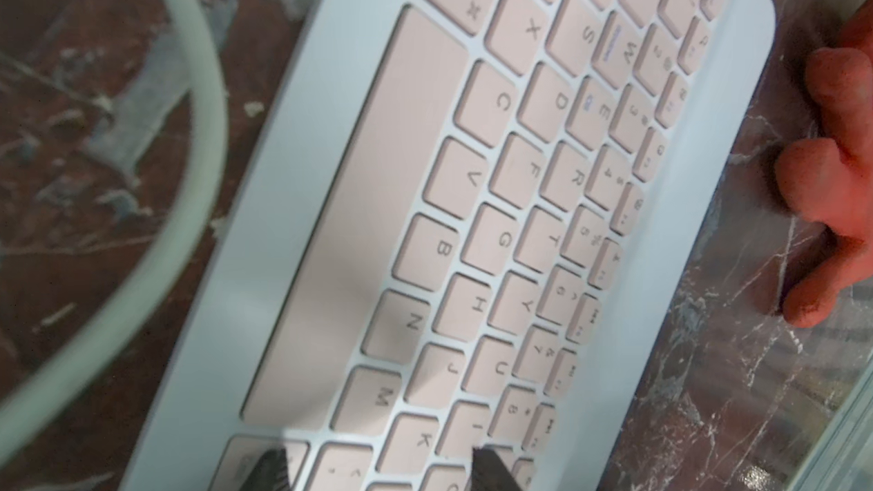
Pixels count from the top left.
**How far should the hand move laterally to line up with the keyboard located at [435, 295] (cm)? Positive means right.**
1.4

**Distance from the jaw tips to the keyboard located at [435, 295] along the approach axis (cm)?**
2.5

